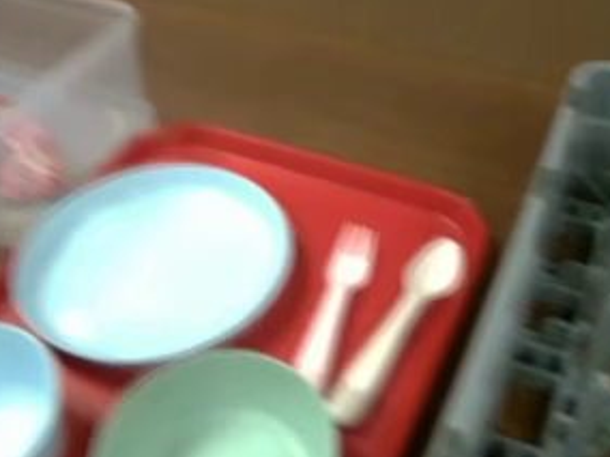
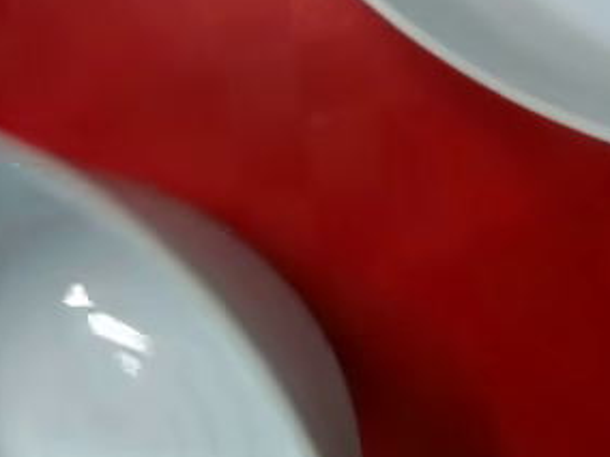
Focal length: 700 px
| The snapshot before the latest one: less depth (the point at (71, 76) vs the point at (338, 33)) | the point at (71, 76) |
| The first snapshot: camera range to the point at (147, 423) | 37.8cm |
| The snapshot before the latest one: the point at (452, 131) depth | 60.6cm |
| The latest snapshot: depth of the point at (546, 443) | 11.2cm |
